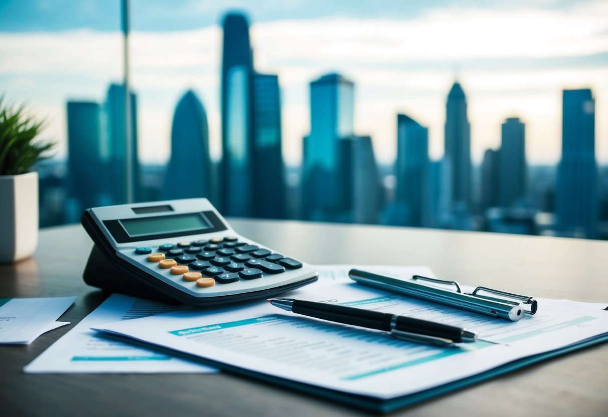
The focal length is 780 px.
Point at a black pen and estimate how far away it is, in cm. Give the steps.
Location: (380, 322)
Edges: (267, 300), (475, 340)
Apparent size = √((475 − 267)² + (340 − 300)²) = 212 px
True size ≈ 12.2 cm
Depth = focal length × true size ÷ apparent size = 780 × 12.2 ÷ 212 = 44.9 cm
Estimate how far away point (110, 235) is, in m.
0.567
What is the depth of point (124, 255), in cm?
54.8
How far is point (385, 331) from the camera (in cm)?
45.7
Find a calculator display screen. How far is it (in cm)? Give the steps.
Location: (165, 223)
Edges: (122, 226), (207, 221)
Apparent size = √((207 − 122)² + (226 − 221)²) = 85 px
True size ≈ 6.7 cm
Depth = focal length × true size ÷ apparent size = 780 × 6.7 ÷ 85 = 61.5 cm
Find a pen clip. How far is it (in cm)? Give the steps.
Location: (509, 295)
Edges: (474, 289), (537, 305)
Apparent size = √((537 − 474)² + (305 − 289)²) = 65 px
True size ≈ 4.2 cm
Depth = focal length × true size ÷ apparent size = 780 × 4.2 ÷ 65 = 50.4 cm
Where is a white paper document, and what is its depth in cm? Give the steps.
Location: (108, 350)
Edges: (23, 368), (213, 368)
Apparent size = 213 − 23 = 190 px
True size ≈ 10.7 cm
Depth = focal length × true size ÷ apparent size = 780 × 10.7 ÷ 190 = 43.9 cm
